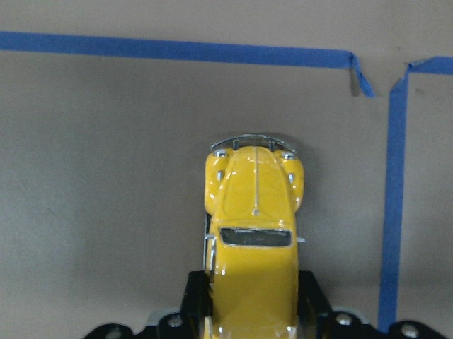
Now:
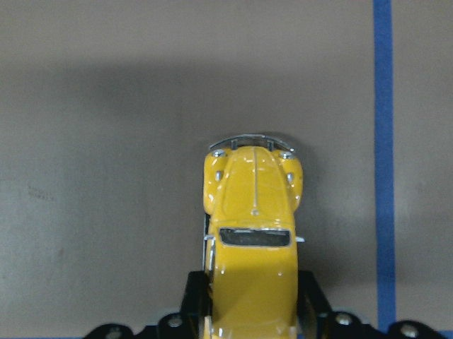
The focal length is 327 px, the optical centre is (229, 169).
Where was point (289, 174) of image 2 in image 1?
moved
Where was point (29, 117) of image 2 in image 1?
[31, 256]
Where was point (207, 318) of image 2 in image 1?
moved
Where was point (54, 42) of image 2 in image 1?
[62, 181]
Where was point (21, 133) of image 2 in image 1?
[22, 271]
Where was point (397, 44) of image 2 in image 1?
[408, 203]
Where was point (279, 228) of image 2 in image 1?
moved
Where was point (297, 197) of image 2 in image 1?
moved
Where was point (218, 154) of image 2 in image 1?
moved
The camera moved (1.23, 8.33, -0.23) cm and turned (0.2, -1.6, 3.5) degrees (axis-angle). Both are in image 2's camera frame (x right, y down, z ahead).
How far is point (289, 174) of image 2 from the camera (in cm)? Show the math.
Match in image 1: it moved, so can't triangulate
Depth by eye: about 15.7 cm
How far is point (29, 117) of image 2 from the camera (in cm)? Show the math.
Match in image 1: (31, 256)
Lens distortion: small
With the camera's turn undone = (31, 256) rotated by (-0.2, 1.6, -3.5) degrees = (49, 267)
Disparity in y = 267 - 117 = 150 px
Pixels from centre = 267 - 169 = 98 px
Depth = (focal length * move down - pixels from centre * move ahead) / disparity = (327 * 8.33 - 98 * (-0.23)) / 150 = (2723.91 - (-22.54)) / 150 = 2746.45 / 150 = 18.3 cm
